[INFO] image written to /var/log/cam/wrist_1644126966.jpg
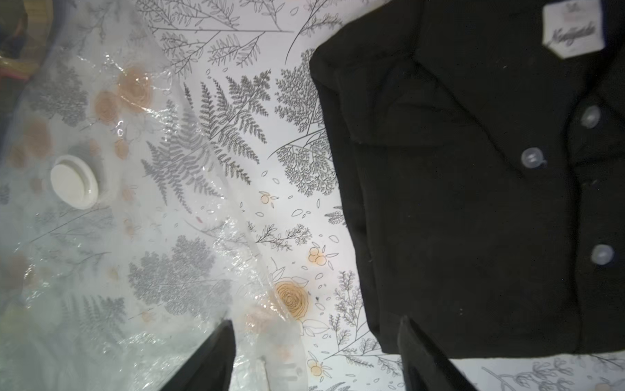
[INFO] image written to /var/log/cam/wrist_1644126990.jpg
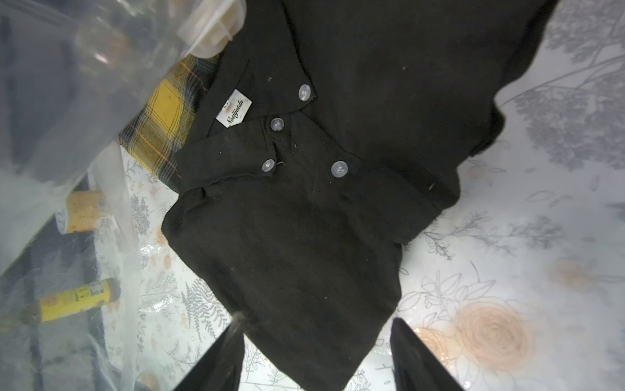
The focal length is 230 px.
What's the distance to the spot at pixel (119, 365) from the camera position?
around 45.8 centimetres
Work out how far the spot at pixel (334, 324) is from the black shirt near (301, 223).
around 6.5 centimetres
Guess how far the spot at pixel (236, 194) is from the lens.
around 18.7 centimetres
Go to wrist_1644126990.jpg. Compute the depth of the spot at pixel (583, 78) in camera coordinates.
around 11.9 centimetres
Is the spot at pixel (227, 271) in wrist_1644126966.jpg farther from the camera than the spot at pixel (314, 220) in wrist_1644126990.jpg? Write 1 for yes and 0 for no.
1
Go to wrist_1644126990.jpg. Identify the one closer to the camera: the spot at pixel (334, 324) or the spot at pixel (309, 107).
the spot at pixel (334, 324)
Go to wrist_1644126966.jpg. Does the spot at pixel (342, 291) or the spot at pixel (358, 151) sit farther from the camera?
the spot at pixel (342, 291)
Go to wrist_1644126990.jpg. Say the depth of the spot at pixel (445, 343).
around 15.4 centimetres
